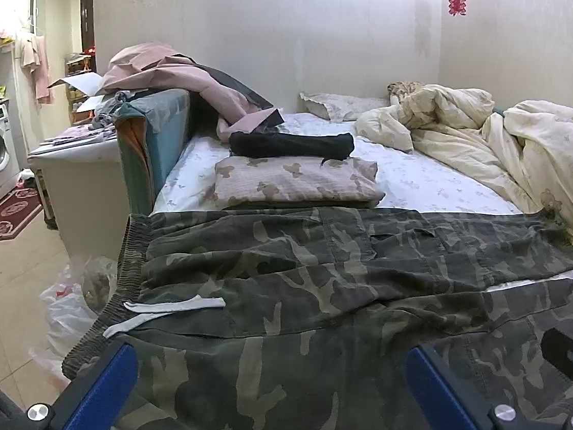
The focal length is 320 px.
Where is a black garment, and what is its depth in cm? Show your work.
Location: (258, 144)
Edge pixels: (229, 144), (353, 146)
Size in the image = sqrt((353 - 229)**2 + (146 - 144)**2) = 124 px
Real size ~ 27.1 cm
Distance = focal length * real size / size in the image = 320 * 27.1 / 124 = 69.9 cm
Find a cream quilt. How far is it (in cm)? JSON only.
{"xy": [448, 127], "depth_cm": 98.6}
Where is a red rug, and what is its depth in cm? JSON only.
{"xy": [5, 220], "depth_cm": 161.7}
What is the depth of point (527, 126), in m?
0.635
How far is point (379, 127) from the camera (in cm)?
107.2
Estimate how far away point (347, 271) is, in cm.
41.3
